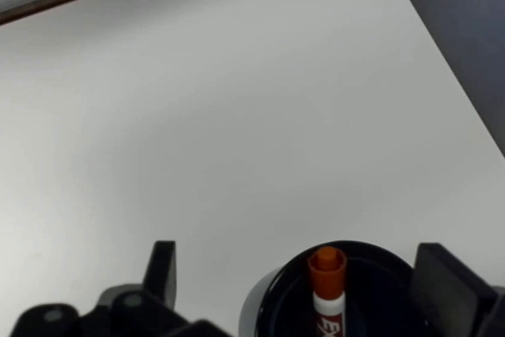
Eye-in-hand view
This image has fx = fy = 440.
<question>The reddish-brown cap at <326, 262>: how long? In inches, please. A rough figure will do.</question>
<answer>The maximum extent of the reddish-brown cap at <326, 262> is roughly 1 in.</answer>
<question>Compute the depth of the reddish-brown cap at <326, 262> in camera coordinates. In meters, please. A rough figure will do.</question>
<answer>Measured from the camera, the reddish-brown cap at <326, 262> is 0.22 m away.</answer>
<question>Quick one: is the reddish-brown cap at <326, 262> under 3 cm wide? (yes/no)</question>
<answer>yes</answer>
